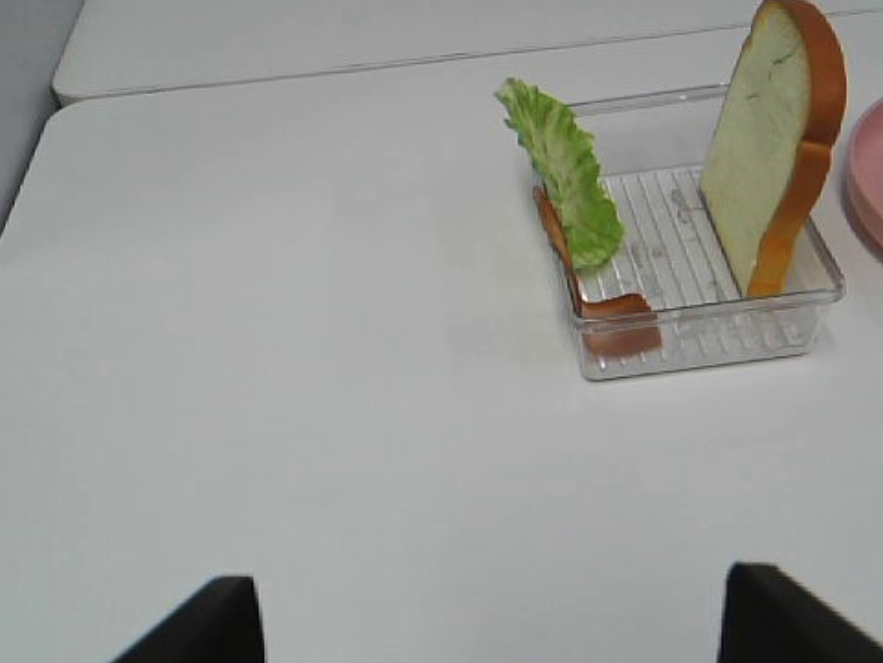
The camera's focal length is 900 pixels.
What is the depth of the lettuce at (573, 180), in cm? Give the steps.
True span ~ 10.7 cm
Opposite edges: (526, 84), (610, 256)
Span in pixels = sqrt((610 - 526)**2 + (256 - 84)**2) = 191 px
Distance = focal length * true span / span in pixels = 900 * 10.7 / 191 = 50.4 cm
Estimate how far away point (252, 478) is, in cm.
44.8
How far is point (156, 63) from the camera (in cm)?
71.6
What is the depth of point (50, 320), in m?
0.53
